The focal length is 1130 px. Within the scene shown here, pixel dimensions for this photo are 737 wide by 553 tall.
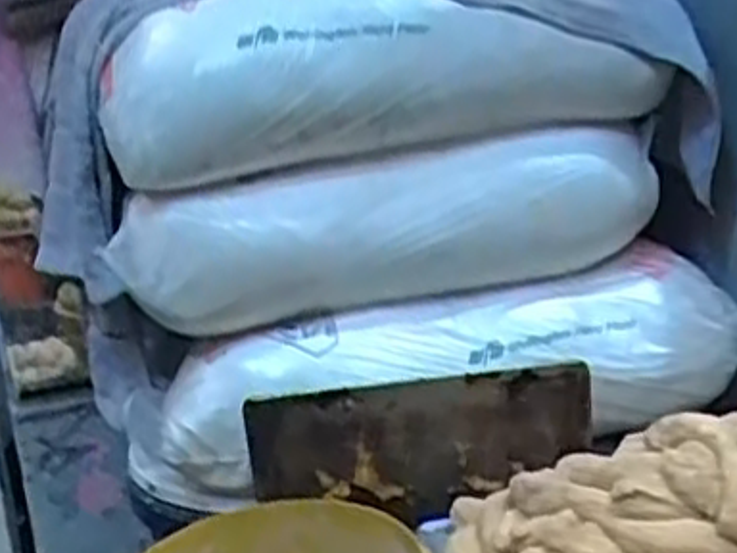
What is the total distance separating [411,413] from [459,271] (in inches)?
5.69

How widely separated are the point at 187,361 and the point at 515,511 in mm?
377

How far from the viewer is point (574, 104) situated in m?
1.148

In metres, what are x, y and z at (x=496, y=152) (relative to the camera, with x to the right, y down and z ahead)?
(0.128, -0.125, 1.138)

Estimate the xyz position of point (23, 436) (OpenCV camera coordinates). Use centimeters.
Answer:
(-44.2, 20.6, 145.3)

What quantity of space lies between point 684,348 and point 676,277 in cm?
8.7

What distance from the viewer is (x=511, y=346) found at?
1.129 m

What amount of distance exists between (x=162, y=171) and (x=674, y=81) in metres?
0.507

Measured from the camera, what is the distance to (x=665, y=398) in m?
1.171

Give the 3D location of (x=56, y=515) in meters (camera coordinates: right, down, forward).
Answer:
(-0.411, 0.315, 1.495)

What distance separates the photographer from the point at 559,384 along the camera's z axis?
108.7 centimetres

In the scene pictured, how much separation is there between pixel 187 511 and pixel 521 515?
38.5cm

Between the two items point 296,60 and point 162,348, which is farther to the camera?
point 162,348

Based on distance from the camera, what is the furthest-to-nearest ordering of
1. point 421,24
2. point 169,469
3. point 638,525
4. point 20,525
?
point 20,525 > point 169,469 > point 421,24 > point 638,525

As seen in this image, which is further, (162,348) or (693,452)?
(162,348)

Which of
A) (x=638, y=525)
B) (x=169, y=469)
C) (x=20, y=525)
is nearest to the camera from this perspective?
(x=638, y=525)

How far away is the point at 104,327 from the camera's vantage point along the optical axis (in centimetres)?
125.3

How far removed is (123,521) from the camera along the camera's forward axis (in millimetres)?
1496

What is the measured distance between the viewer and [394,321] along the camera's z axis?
1.128 meters

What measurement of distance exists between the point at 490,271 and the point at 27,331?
60.09 inches

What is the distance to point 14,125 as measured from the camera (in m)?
1.314

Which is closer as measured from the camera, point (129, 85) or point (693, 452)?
point (693, 452)

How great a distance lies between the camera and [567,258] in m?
1.164
